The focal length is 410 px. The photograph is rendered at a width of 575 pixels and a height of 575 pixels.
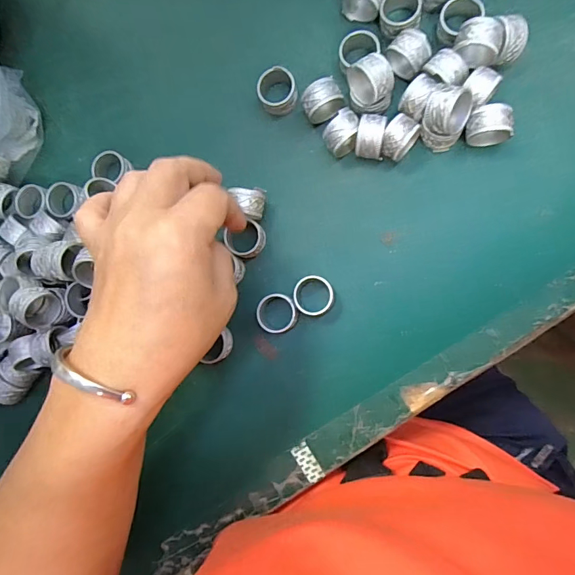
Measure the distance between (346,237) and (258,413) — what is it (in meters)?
0.14

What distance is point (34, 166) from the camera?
0.34 m

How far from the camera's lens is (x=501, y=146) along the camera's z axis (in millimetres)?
277

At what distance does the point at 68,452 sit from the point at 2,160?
0.26m

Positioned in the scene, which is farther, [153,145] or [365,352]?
[153,145]

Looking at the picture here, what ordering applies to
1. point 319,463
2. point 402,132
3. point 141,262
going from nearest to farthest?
point 141,262
point 402,132
point 319,463

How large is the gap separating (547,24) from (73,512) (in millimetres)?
406

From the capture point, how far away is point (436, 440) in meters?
0.32

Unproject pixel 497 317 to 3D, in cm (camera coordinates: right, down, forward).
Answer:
(14.2, 2.0, 27.5)

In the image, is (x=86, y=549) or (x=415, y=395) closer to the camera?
(x=86, y=549)

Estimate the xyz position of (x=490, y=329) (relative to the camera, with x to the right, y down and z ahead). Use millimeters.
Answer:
(137, 29, 275)

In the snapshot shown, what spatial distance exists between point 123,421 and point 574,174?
12.04 inches

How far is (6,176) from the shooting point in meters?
0.33

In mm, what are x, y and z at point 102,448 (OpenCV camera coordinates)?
(-84, 73, 184)

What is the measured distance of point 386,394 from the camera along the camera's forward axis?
284mm

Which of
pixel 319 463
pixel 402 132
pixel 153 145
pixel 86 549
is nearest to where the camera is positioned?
pixel 86 549

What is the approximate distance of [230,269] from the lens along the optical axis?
0.717 feet

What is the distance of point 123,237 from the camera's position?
186 millimetres

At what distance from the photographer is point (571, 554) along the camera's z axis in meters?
0.17

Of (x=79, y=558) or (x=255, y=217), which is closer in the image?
(x=79, y=558)

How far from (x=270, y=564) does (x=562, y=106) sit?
32.4 centimetres

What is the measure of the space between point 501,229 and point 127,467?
0.890 feet

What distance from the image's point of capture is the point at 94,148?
329 millimetres
